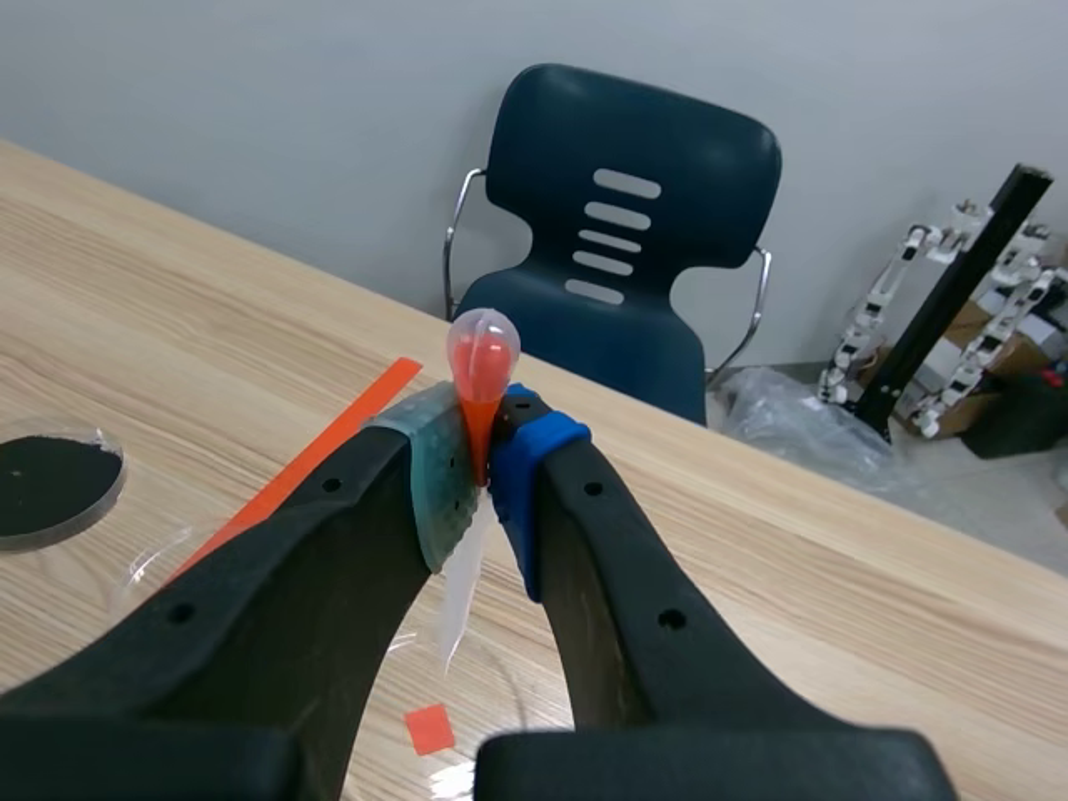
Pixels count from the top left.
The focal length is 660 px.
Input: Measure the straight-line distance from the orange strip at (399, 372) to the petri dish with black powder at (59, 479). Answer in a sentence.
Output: That's roughly 219 millimeters.
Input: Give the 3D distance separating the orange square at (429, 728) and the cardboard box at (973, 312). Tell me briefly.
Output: About 1719 millimeters apart.
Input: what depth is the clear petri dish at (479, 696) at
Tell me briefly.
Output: About 326 millimeters.
